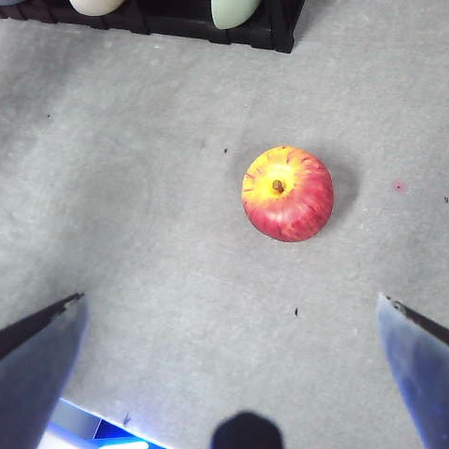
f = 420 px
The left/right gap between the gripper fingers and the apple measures 3.4 centimetres to the right.
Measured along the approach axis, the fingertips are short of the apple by 17.8 centimetres.
